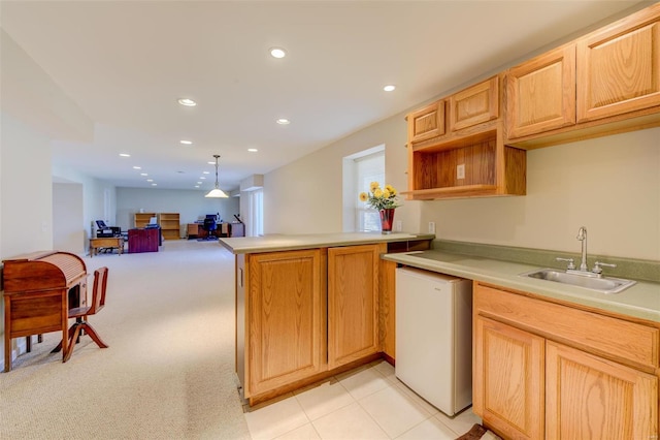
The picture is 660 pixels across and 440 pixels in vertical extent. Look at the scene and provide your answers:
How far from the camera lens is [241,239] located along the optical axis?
216cm

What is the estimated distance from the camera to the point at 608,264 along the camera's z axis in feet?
5.06

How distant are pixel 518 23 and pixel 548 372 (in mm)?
1972

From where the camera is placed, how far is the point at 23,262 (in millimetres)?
2215

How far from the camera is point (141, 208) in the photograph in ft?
40.1

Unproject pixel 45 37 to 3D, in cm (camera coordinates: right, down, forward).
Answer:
(-183, -117, 170)

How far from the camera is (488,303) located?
1.56 meters

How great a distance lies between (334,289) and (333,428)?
864 mm

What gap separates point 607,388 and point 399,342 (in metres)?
1.18

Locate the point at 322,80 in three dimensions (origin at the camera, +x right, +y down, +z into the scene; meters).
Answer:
(-0.07, -1.20, 2.28)

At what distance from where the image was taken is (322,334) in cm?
204

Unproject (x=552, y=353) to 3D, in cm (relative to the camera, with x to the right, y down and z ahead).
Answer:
(109, 65, 129)

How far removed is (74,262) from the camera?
2.68 m

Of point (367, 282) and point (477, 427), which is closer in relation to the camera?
point (477, 427)

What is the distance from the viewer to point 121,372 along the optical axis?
86.0 inches

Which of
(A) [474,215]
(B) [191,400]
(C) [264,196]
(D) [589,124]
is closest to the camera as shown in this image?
(D) [589,124]

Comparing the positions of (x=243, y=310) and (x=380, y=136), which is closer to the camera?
(x=243, y=310)

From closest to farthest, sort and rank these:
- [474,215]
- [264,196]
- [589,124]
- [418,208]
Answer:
[589,124]
[474,215]
[418,208]
[264,196]

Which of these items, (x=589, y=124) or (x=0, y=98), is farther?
(x=0, y=98)

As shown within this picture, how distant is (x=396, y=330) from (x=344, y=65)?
214 centimetres

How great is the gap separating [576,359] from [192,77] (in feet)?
10.3

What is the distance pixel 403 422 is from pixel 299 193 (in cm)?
440

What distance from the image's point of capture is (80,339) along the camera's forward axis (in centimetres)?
277
